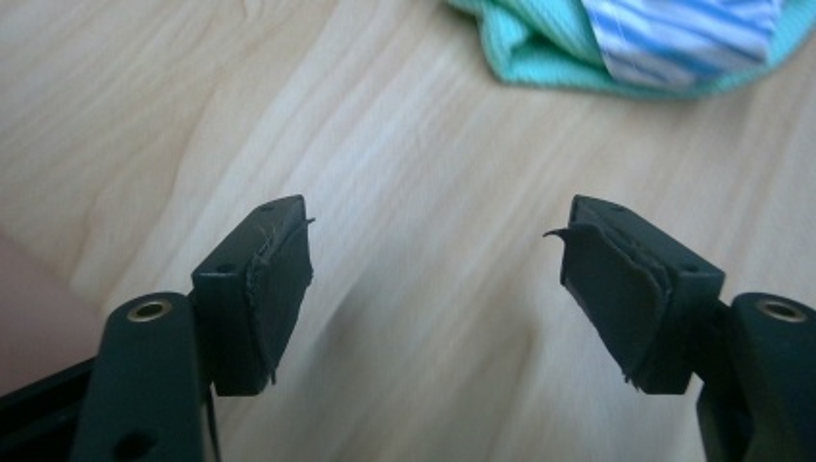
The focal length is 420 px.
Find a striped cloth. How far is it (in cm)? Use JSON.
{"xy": [676, 43], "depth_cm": 12.9}
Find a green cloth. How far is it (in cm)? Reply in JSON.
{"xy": [541, 52], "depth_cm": 14.7}
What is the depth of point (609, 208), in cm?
9.1
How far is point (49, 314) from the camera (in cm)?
11.6
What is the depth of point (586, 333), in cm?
11.3
